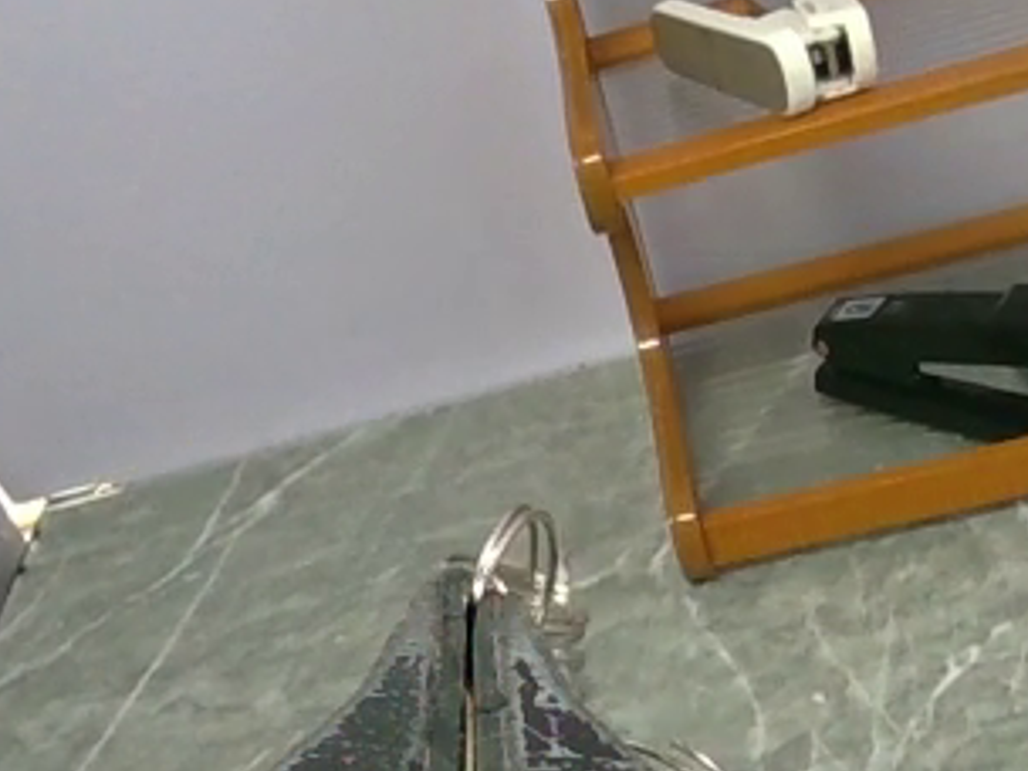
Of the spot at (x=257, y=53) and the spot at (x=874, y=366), the spot at (x=874, y=366) is lower.
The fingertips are ten inches off the table.
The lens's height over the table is fourteen inches.
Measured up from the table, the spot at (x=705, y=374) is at zero inches.
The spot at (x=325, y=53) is seven inches above the table.
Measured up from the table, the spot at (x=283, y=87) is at seven inches.
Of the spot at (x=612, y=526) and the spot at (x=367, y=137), the spot at (x=367, y=137) is higher.
